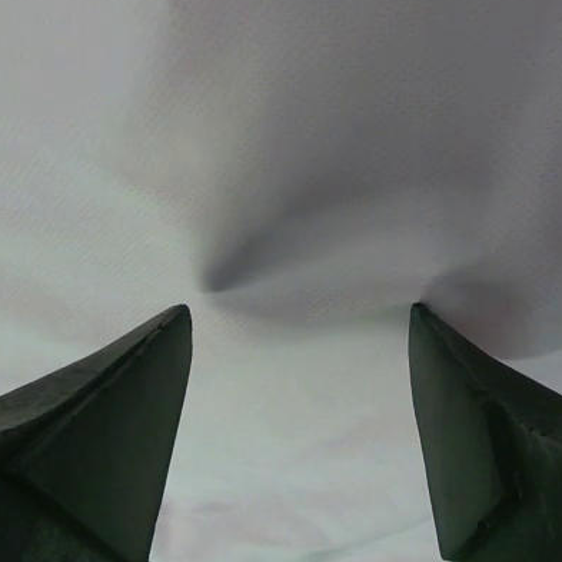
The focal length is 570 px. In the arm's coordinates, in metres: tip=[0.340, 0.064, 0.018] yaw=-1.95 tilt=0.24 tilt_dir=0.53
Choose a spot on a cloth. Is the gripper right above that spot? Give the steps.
Cloth: pixel (292, 123)
Going straight down, the gripper lands at: (301, 303)
Error right in the picture ≈ 0.000 m
Error up in the picture ≈ 0.055 m
Picture right, in the arm's axes = (cos(yaw), sin(yaw)) = (cos(-1.95), sin(-1.95)) = (-0.370, -0.929)
Picture up, in the arm's axes = (-sin(yaw), cos(yaw)) = (0.929, -0.370)
Move = error right · picture right + error up · picture up = 0.000 · (-0.370, -0.929) + 0.055 · (0.929, -0.370) = (0.051, -0.020) m
New position = tip + move = (0.340, 0.064) + (0.051, -0.020) = (0.391, 0.044) m
Distance to move = √(0.051² + (-0.020)²) = 0.055 m
Lined up (within 0.02 m)? 0.055 ≥ 0.02, so no
